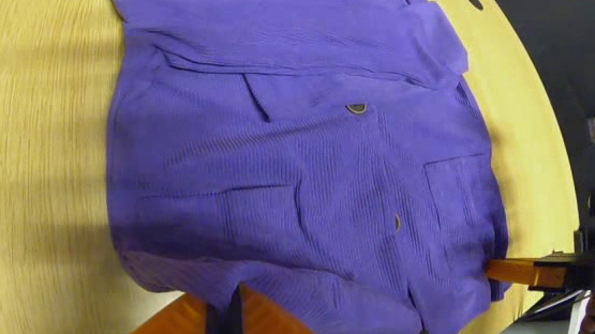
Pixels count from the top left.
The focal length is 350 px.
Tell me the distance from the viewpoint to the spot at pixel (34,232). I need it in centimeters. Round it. 19
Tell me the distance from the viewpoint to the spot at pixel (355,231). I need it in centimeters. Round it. 30
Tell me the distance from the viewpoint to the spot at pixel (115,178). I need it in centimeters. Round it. 23
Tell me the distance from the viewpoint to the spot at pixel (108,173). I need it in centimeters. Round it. 23
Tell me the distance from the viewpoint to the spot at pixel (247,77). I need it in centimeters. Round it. 30
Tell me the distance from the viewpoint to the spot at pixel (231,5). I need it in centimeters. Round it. 31
